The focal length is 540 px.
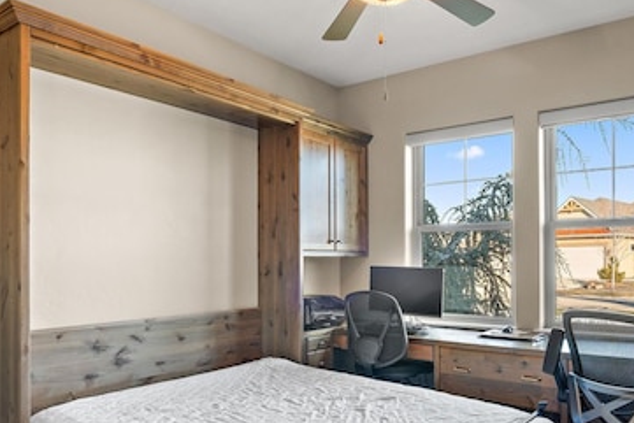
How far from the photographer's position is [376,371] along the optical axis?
348 cm

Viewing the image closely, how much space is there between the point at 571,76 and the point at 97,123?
2901 mm

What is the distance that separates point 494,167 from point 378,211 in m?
1.01

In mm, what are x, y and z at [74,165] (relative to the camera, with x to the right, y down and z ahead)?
(-1249, -224, 3048)

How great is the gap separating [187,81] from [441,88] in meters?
1.93

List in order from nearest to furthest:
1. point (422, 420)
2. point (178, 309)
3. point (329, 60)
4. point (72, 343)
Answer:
point (422, 420), point (72, 343), point (178, 309), point (329, 60)

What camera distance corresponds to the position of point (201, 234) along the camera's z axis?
362 centimetres

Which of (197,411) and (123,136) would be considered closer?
(197,411)

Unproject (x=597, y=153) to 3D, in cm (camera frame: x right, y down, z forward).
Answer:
(188, -39, 343)

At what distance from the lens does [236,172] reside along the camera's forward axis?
385 cm

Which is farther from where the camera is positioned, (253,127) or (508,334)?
(253,127)

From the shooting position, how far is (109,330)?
3040mm

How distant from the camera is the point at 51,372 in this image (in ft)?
9.09

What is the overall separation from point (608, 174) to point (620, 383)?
158cm

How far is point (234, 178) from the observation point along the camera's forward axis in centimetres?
384

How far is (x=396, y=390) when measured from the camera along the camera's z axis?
2.69 meters

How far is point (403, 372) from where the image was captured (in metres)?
3.46

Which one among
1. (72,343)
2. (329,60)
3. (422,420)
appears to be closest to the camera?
(422,420)

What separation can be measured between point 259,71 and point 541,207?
2.25 m

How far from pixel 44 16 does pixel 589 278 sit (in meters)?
3.34

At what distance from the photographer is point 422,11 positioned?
10.8ft

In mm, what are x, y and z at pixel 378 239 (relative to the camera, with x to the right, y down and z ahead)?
(518, 238, 4380)

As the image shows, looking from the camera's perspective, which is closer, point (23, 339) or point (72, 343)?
point (23, 339)
